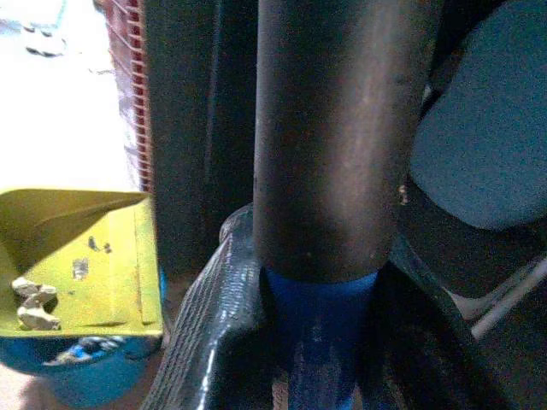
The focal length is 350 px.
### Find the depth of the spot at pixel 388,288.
6.2 centimeters

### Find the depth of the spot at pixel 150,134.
67.5 centimeters

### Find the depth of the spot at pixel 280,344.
6.7 centimeters

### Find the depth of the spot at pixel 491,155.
63.3 centimeters

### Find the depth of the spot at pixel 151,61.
57.8 centimeters

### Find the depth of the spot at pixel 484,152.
64.1 centimeters

